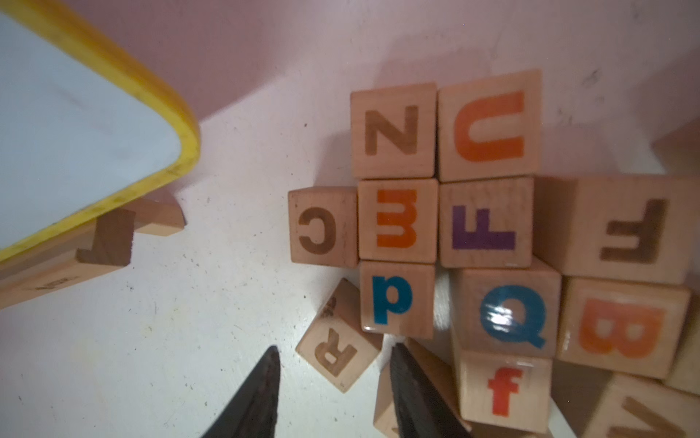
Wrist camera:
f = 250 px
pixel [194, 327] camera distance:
18 cm
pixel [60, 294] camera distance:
21 cm
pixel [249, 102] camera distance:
13 cm
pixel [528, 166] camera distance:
8 cm
